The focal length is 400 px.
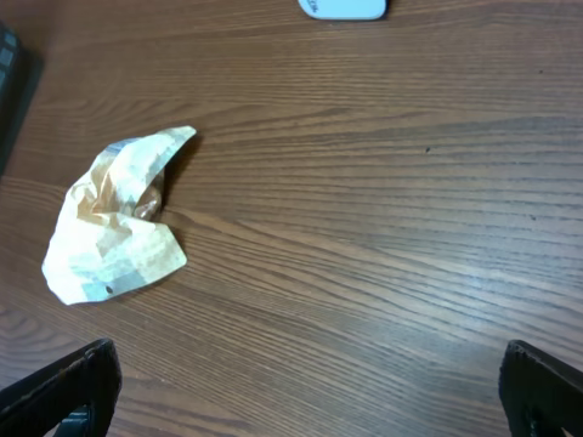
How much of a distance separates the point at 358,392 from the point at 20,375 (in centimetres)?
40.0

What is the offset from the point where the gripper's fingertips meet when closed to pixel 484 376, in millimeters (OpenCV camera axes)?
(126, 72, 163)

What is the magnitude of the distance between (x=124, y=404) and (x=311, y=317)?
0.212m

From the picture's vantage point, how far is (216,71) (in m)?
0.441

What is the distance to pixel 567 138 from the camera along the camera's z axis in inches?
10.62

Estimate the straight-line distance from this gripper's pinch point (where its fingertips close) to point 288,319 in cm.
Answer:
24.1

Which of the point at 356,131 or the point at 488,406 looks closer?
the point at 488,406

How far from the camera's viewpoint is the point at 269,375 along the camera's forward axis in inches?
12.85

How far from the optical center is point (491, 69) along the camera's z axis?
0.305 meters

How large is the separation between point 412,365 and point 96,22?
0.609 meters

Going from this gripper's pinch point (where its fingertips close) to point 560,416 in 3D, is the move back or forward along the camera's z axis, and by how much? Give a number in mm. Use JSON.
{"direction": "back", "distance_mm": 23}

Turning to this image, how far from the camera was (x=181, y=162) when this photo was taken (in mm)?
429

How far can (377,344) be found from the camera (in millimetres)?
294

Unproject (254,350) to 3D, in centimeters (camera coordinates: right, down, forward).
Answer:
(-3.1, 11.2, 33.7)

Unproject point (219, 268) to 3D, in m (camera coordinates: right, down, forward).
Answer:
(-0.067, 0.047, 0.374)

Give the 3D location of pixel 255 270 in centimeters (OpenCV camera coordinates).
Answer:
(-3.2, 4.6, 35.6)

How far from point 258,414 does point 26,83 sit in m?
0.576

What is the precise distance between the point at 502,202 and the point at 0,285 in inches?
23.01

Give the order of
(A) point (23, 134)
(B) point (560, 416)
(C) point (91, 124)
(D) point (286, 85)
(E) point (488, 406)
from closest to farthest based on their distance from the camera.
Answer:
(B) point (560, 416) < (E) point (488, 406) < (D) point (286, 85) < (C) point (91, 124) < (A) point (23, 134)

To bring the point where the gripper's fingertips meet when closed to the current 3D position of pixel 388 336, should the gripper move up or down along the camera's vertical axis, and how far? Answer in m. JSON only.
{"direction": "down", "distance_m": 0.054}

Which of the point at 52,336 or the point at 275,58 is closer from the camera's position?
the point at 275,58

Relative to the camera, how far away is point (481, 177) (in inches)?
11.38

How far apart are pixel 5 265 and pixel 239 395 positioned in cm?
38.8

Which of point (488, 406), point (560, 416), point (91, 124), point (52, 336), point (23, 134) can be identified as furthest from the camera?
point (23, 134)

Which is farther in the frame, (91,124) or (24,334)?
(91,124)

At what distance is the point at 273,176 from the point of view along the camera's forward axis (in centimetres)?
37.2

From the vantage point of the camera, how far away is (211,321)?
363mm
